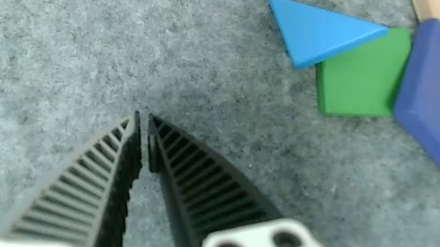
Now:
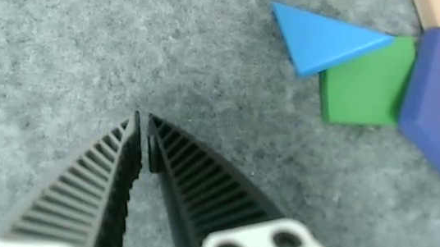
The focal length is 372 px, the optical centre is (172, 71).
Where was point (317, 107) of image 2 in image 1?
[314, 99]
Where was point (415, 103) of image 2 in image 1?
[411, 94]
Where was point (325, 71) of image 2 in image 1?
[321, 63]
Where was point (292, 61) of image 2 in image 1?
[288, 53]
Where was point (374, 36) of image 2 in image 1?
[370, 27]
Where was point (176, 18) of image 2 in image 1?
[172, 12]
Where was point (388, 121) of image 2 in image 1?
[384, 111]
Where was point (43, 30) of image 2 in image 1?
[40, 25]
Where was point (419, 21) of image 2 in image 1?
[415, 14]
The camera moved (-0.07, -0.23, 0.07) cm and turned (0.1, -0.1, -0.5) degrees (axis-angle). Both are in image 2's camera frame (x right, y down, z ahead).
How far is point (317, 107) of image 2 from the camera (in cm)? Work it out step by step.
Same point in image 1: (314, 99)
Lens distortion: small
With the camera's turn undone = (314, 99) rotated by (-0.1, 0.1, 0.5) degrees = (315, 101)
Shift in y = 101 − 107 = -6 px, too small to triangulate
Estimated depth ≈ 14.3 cm
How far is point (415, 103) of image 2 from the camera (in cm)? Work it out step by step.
Same point in image 1: (411, 94)
Lens distortion: small
With the camera's turn undone = (411, 94) rotated by (-0.1, 0.1, 0.5) degrees = (412, 97)
Shift in y = 97 − 103 = -6 px, too small to triangulate
Estimated depth ≈ 12.8 cm
